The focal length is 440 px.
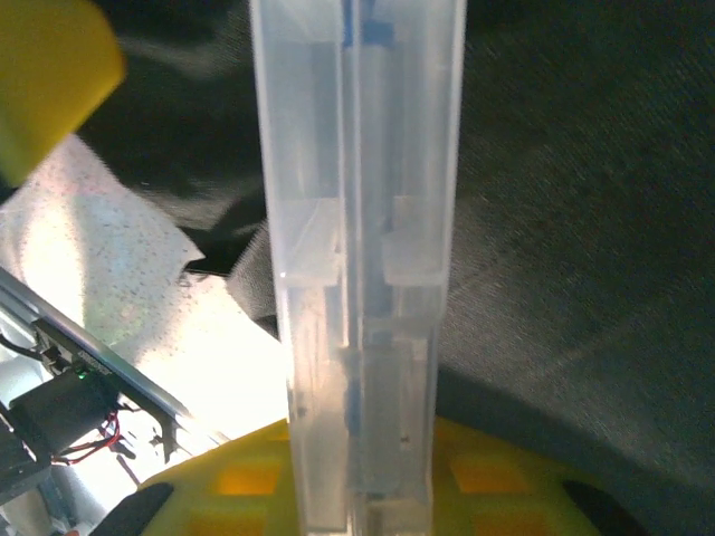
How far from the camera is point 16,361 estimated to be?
528mm

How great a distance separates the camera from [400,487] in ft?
0.213

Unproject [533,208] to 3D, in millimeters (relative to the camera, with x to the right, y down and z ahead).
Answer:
(41, -15, 103)

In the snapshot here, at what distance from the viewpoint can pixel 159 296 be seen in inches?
12.39

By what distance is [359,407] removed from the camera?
62 mm

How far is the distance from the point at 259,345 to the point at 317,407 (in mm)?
220

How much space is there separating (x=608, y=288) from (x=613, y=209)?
20 mm

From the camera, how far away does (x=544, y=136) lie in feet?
0.312

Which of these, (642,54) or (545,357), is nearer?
(642,54)

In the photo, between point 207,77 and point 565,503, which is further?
point 207,77

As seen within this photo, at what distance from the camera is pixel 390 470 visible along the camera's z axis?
64 mm

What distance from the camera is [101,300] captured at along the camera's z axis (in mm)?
367

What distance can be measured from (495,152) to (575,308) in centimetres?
4.4

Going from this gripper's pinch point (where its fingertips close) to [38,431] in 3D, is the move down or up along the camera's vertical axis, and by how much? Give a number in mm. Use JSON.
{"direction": "down", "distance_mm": 101}

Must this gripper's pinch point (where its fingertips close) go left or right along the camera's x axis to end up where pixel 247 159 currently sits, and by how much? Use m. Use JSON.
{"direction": "left", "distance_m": 0.036}

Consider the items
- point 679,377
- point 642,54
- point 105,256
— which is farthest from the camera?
point 105,256

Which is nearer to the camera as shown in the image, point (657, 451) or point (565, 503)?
point (565, 503)

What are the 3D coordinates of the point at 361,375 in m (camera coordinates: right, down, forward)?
(0.000, 0.015, 0.062)

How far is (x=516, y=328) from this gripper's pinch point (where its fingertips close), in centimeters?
5.3

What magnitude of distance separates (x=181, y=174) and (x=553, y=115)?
0.112m

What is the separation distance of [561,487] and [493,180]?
2.70 inches

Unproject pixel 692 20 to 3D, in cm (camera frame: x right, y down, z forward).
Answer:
(5.8, -4.4, 7.6)

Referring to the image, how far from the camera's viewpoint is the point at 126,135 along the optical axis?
141mm

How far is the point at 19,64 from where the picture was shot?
0.072m

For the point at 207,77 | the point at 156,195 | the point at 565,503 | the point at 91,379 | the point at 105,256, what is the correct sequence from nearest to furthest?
the point at 565,503, the point at 207,77, the point at 156,195, the point at 105,256, the point at 91,379

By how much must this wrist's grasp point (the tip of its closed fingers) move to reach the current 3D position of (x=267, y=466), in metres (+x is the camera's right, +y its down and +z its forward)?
(-0.016, -0.003, -0.022)
